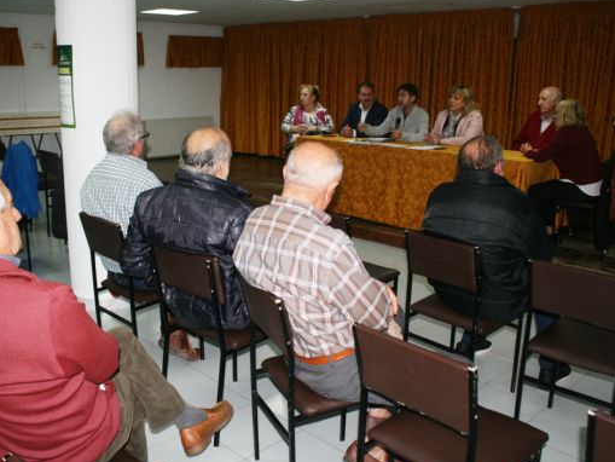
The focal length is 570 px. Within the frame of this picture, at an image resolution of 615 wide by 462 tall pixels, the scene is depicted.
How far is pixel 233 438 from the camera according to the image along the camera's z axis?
2509 millimetres

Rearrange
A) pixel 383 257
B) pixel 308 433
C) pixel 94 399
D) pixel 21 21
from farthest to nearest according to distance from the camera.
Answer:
1. pixel 21 21
2. pixel 383 257
3. pixel 308 433
4. pixel 94 399

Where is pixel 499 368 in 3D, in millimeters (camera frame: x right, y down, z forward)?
(1068, 764, 3228)

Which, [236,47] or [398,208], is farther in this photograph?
[236,47]

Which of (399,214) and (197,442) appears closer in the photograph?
(197,442)

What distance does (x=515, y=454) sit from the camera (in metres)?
1.70

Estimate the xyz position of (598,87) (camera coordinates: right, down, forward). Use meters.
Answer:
(3.74, -1.84, 7.52)

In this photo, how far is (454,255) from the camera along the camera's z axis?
104 inches

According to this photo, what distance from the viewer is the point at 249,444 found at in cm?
247

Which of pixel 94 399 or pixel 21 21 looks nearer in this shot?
pixel 94 399

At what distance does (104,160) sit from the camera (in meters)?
3.11

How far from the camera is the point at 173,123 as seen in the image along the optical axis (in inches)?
432

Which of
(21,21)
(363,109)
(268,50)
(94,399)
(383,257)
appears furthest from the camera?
(268,50)

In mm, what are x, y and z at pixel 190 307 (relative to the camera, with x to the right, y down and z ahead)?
(-539, 353, 2620)

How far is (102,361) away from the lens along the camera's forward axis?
1.46 metres

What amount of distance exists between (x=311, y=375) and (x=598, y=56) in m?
7.06

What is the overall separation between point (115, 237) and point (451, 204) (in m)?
1.66

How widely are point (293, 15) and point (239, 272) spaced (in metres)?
7.99

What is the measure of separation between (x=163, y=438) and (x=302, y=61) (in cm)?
907

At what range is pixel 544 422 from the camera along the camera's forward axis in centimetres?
270

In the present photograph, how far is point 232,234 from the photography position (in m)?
2.52

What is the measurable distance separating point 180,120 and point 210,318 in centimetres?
915

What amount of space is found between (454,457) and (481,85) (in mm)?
7719
